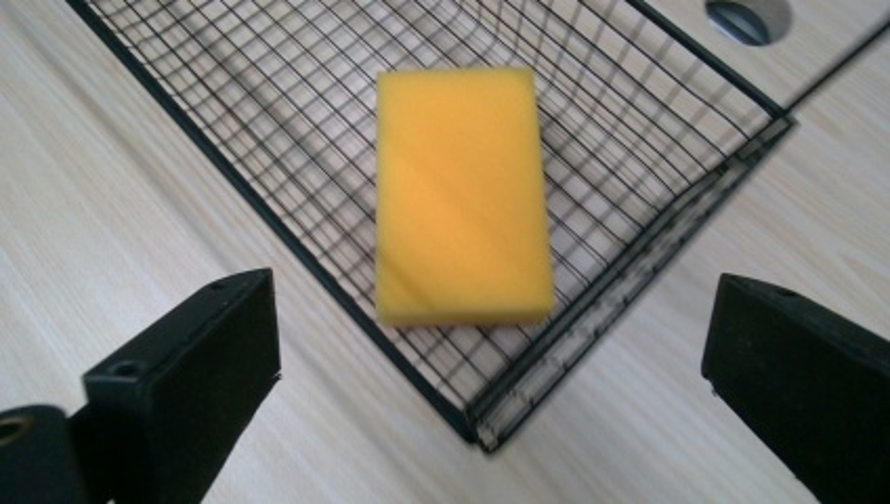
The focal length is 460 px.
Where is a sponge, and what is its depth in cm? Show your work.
Position in the image: (462, 194)
Opposite edges: (461, 70), (466, 324)
Size in the image = √((466 - 461)² + (324 - 70)²) = 254 px
Actual size ≈ 10.9 cm
Distance from the camera = focal length · actual size / size in the image = 460 · 10.9 / 254 = 19.7 cm
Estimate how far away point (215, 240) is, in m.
0.213
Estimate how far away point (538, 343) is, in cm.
20.0
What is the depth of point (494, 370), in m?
0.198
